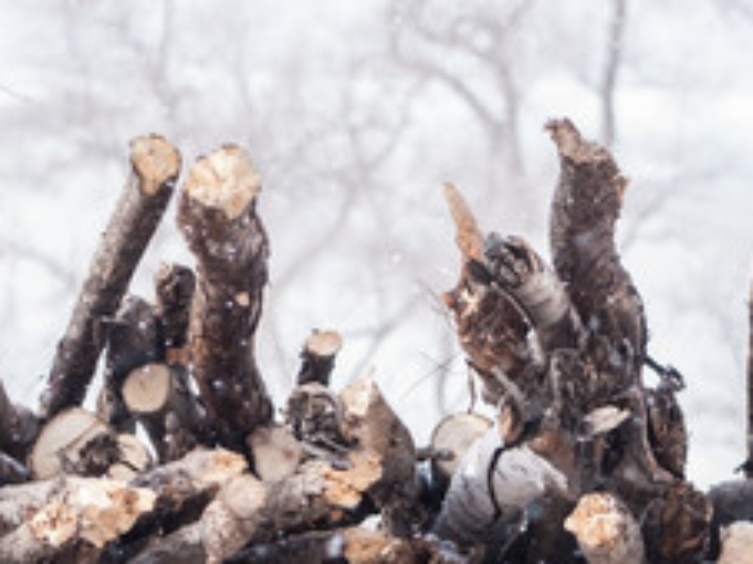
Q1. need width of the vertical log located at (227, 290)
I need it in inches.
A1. 3.5 inches

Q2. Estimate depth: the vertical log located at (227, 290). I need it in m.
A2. 3.465 meters

